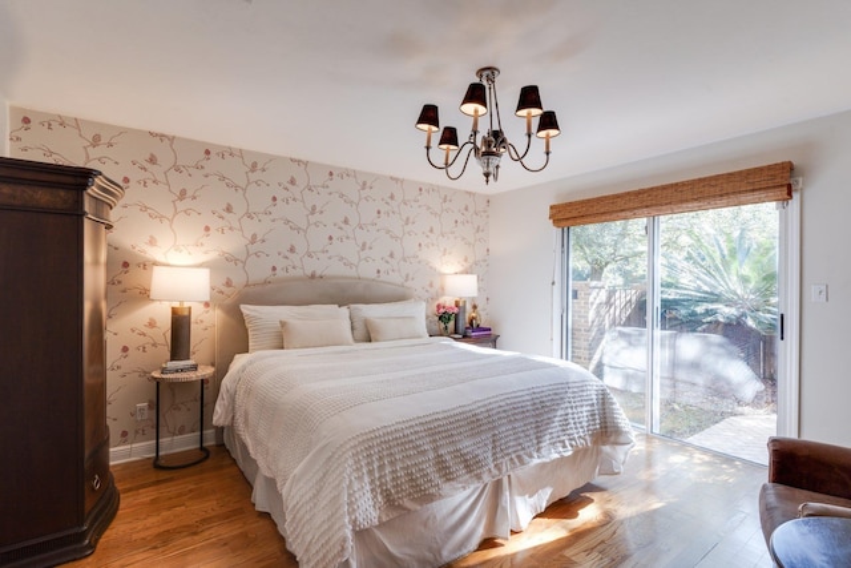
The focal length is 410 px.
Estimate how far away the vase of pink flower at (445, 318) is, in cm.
446.5
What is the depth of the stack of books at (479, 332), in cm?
453.5
